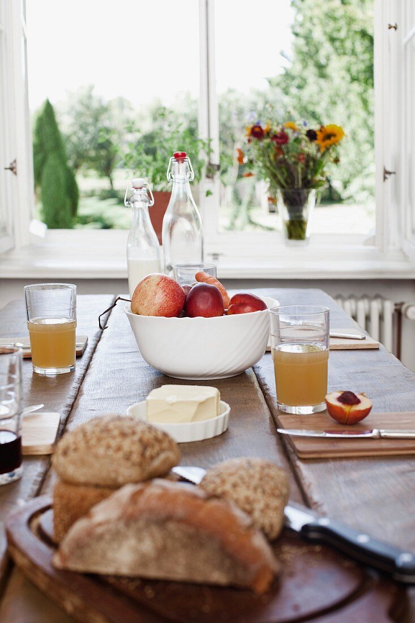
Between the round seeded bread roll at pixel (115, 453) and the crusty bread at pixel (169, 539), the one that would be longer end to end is the crusty bread.
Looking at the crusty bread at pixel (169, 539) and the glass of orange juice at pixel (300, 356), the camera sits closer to the crusty bread.
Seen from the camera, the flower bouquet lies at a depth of 2.9 m.
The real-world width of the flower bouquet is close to 0.3 m.
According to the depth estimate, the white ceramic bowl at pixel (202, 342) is 1.4 m from the camera.
